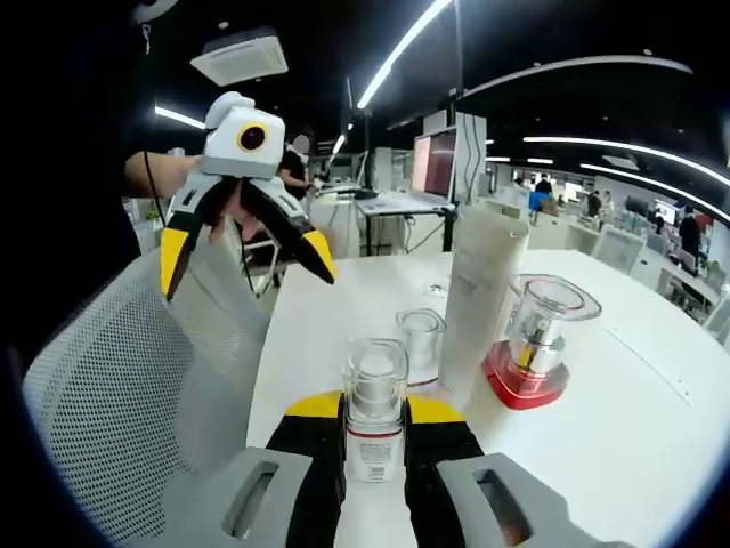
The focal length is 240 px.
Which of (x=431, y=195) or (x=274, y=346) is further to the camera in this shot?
(x=431, y=195)

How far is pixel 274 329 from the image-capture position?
13.17 inches

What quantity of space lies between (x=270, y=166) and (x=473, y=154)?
478.2 cm

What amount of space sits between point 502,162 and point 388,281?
5.63 meters

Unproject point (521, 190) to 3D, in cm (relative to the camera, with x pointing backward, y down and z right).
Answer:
(-265.7, -127.5, 190.7)

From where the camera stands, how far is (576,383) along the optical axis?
0.21 m

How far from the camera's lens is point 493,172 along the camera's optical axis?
465.0 cm

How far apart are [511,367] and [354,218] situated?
182.4 centimetres

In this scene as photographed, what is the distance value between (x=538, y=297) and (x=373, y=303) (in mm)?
344

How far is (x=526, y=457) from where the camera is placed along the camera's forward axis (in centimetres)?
14.6

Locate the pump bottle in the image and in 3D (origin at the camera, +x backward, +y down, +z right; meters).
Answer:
[534, 343], at (-0.081, 0.024, 0.063)

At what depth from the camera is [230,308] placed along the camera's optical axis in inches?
11.36

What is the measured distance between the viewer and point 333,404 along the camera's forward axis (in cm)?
9.0

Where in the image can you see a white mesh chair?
[126,377]

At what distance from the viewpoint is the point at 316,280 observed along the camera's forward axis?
50.4cm

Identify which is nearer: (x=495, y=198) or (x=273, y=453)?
(x=273, y=453)

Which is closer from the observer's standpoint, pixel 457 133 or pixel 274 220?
pixel 274 220

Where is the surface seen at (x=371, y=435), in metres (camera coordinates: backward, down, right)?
(-0.086, 0.063, -0.004)

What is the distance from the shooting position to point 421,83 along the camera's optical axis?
542 millimetres

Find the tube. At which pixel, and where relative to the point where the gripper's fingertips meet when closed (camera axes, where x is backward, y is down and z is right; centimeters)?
(479, 291), offset (-0.1, -5.1, 4.5)
